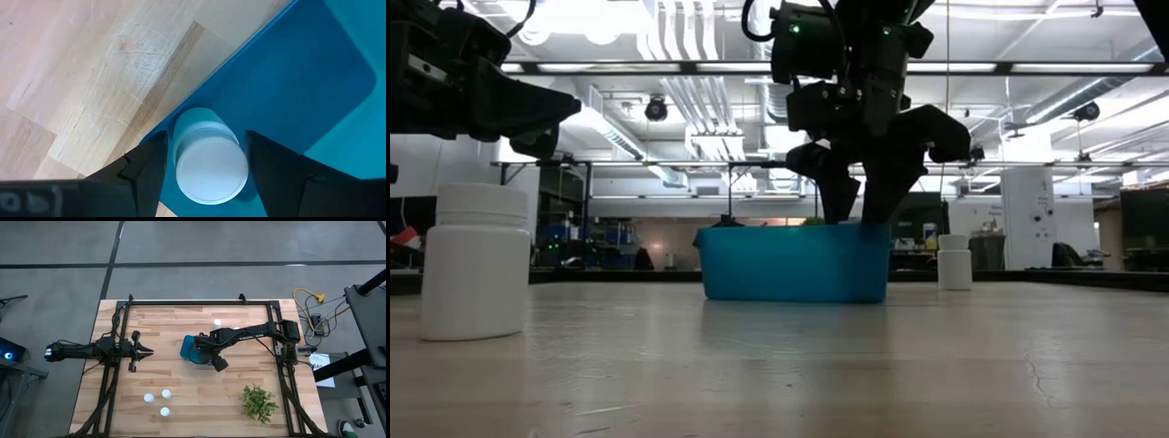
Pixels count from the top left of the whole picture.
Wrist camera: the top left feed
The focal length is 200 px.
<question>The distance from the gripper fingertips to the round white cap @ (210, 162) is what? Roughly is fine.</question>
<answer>3 centimeters</answer>
